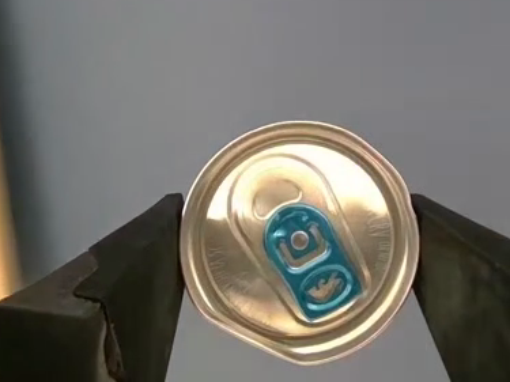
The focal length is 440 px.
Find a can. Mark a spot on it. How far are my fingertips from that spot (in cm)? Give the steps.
Where the fingertips would meet: at (296, 219), depth ≈ 11.0 cm
Can: at (298, 234), depth ≈ 9.2 cm
Forward = object depth − fingertip depth = 9.2 − 11.0 = -1.8 cm
Right of the fingertips ≈ -0.1 cm
Down from the fingertips ≈ 0.0 cm
Total distance = √(forward² + right² + down²) = √((-1.8)² + (-0.1)² + 0.0²) = 1.8 cm
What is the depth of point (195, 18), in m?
0.311
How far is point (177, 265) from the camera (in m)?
0.092
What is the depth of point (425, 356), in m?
0.250
